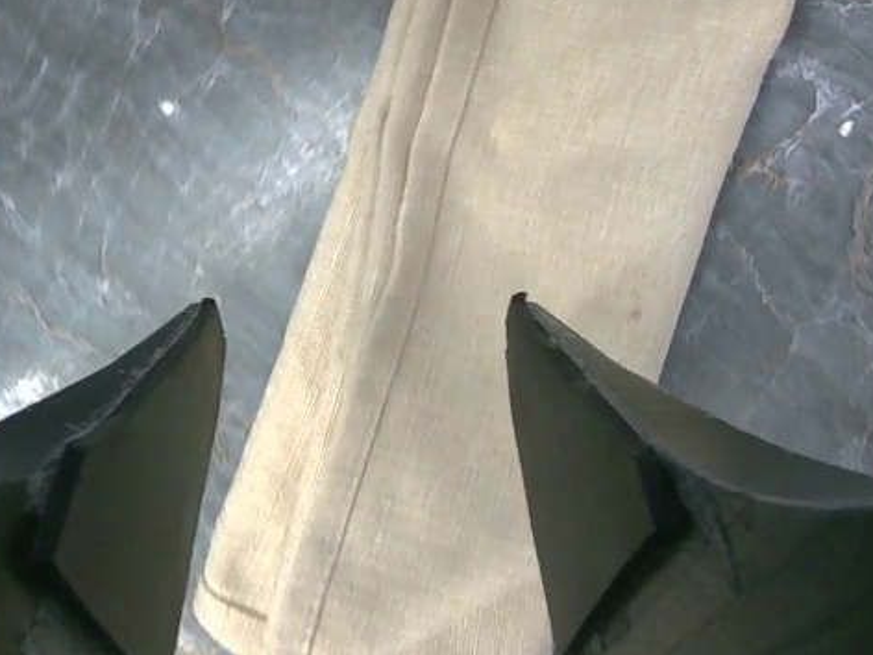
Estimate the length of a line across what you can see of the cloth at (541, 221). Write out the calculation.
True size ≈ 8.9 cm
Edge pixels: (348, 162), (693, 268)
Apparent size = √((693 − 348)² + (268 − 162)²) = 361 px
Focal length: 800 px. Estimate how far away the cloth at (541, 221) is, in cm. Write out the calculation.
Depth = focal length × true size ÷ apparent size = 800 × 8.9 ÷ 361 = 19.7 cm
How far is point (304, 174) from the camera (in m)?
0.226
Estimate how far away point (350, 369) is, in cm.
20.8
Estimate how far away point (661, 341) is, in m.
0.190
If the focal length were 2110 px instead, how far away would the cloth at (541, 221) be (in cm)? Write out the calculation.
Depth = focal length × true size ÷ apparent size = 2110 × 8.9 ÷ 361 = 52.0 cm
